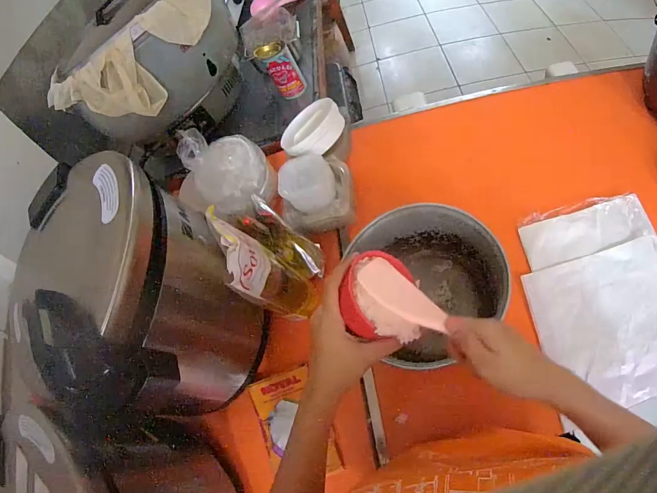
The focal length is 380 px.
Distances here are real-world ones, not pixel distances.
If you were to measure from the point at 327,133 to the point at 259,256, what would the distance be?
0.944 feet

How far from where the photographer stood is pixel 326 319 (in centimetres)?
37.3

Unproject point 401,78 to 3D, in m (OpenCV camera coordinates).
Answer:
(0.381, -0.927, 1.931)

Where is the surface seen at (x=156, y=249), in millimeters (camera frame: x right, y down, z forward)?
(-212, 7, 432)

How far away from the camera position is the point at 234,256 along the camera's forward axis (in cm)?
47.8

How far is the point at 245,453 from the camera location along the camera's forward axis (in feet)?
2.026

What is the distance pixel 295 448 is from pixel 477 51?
7.037 ft

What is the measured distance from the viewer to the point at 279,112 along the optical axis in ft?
3.096

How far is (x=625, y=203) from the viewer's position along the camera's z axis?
515mm

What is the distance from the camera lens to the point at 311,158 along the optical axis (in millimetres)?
650

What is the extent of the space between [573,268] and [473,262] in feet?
0.562

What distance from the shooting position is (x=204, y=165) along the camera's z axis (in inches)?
24.87

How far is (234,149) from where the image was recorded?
0.696m

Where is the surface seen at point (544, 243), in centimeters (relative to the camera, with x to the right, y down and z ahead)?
(35.8, -0.1, 56.4)

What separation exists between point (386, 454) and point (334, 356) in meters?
0.275

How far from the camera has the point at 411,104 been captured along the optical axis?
2.583 feet
